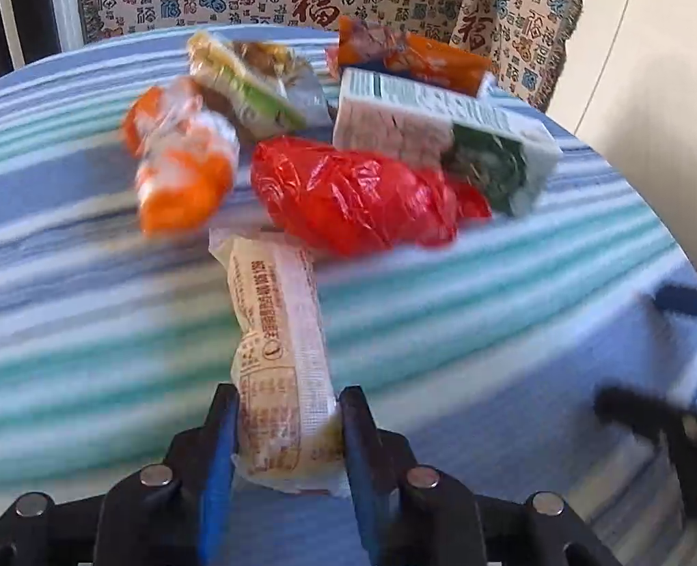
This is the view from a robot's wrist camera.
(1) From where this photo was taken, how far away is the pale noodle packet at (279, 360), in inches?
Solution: 4.6 inches
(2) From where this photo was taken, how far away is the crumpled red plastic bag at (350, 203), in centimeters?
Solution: 13.2 centimeters
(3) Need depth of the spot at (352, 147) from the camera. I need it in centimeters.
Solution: 19.4 centimeters
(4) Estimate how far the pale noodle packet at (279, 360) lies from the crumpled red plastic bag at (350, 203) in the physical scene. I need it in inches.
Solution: 2.1 inches
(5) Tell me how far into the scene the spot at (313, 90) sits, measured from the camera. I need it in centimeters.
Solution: 20.3 centimeters
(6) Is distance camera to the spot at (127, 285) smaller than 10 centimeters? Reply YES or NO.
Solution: NO
